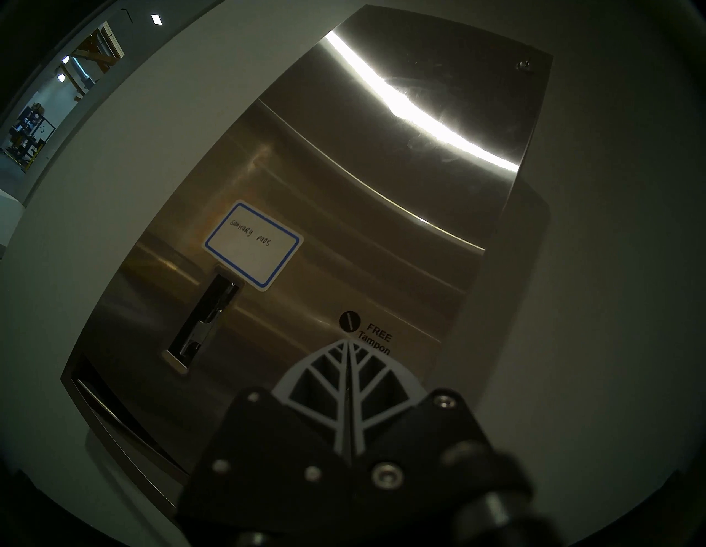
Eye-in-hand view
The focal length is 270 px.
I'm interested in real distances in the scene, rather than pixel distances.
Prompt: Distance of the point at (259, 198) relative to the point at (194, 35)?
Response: 31.8 centimeters

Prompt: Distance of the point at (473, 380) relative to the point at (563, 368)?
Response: 12.4 centimeters

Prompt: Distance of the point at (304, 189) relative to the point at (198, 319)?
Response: 15.1 centimeters

